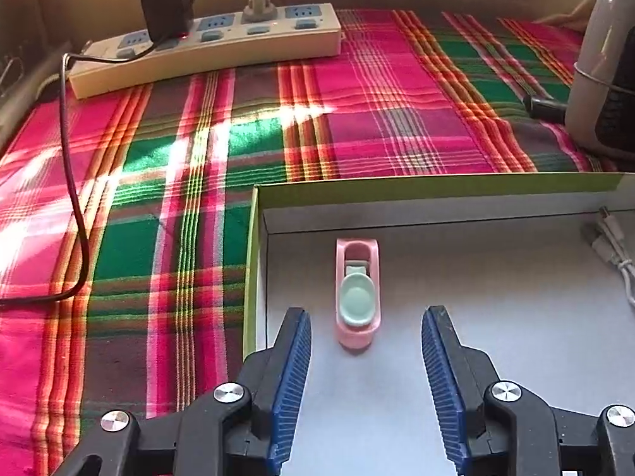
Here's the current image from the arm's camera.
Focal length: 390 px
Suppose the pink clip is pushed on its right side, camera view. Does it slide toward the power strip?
yes
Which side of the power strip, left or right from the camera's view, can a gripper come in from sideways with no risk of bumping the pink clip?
left
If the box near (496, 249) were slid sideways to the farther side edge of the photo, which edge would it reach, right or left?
left
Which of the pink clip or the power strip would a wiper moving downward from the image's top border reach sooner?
the power strip
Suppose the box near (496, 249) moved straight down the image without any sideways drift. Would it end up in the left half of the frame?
no
